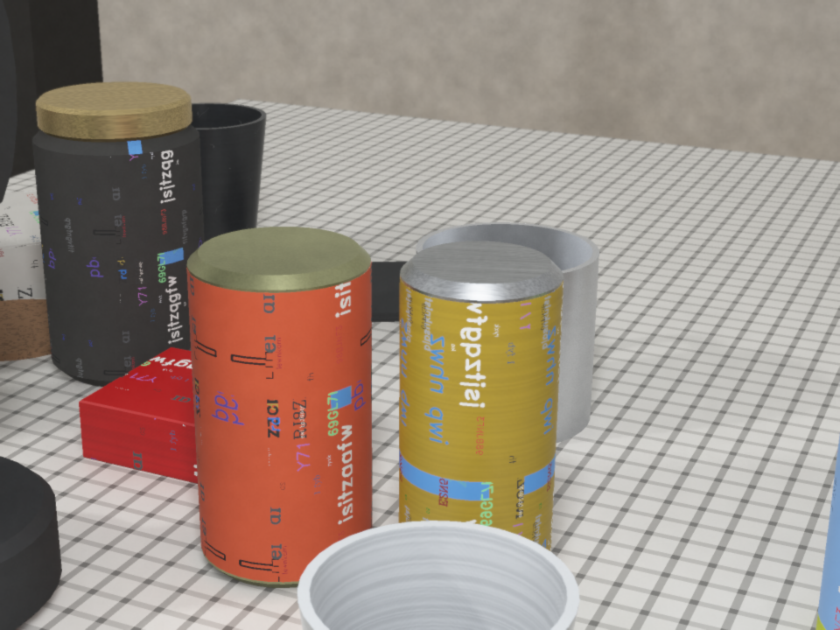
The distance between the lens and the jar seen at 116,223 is 65.9 centimetres.
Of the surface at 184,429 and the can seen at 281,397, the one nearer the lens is the can seen at 281,397.
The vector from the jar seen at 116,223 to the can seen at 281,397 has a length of 20.7 centimetres.
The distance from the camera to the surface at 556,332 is 45.0 centimetres.
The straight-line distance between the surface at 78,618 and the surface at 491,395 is 17.5 centimetres.
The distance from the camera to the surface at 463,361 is 43.9 centimetres.
